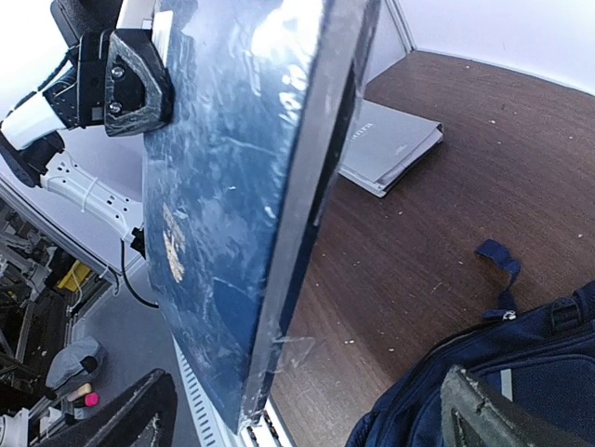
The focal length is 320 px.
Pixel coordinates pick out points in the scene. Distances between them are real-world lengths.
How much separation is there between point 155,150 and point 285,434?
33.6 centimetres

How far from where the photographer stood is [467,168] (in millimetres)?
422

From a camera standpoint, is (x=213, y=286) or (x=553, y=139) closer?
(x=213, y=286)

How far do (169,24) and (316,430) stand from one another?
383 millimetres

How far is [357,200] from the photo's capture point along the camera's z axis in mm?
494

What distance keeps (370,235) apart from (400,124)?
20.9 cm

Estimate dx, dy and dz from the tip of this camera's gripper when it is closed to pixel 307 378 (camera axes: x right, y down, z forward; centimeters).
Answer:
(0.5, 13.5, 25.8)

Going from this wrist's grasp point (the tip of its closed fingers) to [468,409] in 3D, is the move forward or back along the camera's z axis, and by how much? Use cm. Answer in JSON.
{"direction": "back", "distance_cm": 2.2}

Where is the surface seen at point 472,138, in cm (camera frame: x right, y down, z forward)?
(27.7, -13.5, 44.9)

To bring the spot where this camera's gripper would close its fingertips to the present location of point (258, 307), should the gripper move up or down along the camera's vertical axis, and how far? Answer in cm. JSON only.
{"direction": "up", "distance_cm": 2.8}

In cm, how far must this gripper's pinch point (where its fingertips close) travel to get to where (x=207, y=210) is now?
7.0

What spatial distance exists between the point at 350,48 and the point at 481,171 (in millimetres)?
425

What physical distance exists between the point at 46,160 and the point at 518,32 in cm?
87.2

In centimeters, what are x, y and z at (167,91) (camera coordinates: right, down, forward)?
(-5.7, -5.5, 11.9)

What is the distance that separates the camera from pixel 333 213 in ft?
1.646

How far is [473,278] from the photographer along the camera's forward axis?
1.065 feet

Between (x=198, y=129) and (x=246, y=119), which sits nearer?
(x=246, y=119)

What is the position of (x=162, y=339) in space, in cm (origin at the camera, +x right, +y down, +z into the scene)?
(-25.6, 21.6, 51.3)

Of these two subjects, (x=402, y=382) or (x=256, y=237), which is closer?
(x=256, y=237)

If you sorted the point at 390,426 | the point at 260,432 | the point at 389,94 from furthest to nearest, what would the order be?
the point at 389,94 → the point at 260,432 → the point at 390,426

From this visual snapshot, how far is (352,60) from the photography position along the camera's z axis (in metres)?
0.063

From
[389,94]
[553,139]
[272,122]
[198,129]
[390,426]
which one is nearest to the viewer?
[272,122]

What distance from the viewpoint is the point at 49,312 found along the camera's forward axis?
0.892 m

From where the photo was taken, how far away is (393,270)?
387 mm

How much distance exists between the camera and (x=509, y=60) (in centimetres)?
50.5

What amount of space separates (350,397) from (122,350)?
49.8 centimetres

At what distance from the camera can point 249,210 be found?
0.086 metres
